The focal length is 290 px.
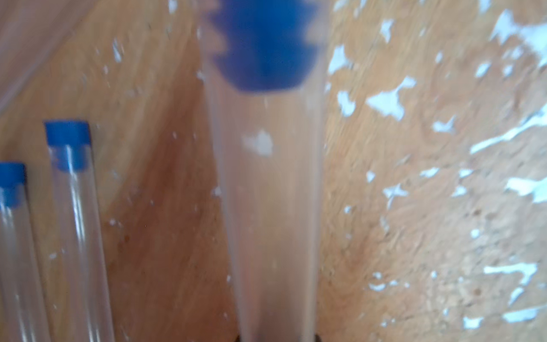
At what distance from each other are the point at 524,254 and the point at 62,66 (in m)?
0.205

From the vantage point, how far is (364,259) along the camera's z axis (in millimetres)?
109

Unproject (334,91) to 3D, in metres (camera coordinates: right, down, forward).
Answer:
(0.024, -0.028, 0.110)

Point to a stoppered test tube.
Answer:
(270, 229)

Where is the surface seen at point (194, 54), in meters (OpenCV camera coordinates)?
(-0.033, -0.045, 0.124)

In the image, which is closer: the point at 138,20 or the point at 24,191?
the point at 138,20

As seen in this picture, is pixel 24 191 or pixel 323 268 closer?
pixel 323 268

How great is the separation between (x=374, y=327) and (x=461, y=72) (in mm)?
94

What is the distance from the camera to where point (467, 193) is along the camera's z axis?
3.90 inches

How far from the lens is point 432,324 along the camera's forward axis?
0.104 meters

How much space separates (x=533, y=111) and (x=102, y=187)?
0.176 metres

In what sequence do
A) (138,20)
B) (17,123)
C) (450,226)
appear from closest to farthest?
1. (450,226)
2. (138,20)
3. (17,123)

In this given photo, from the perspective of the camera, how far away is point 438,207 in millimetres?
102

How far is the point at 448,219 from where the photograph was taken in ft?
0.331

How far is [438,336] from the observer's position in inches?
4.06

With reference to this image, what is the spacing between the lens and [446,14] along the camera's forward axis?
0.099 m

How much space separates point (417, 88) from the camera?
4.02 inches

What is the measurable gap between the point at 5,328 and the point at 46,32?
0.147 meters
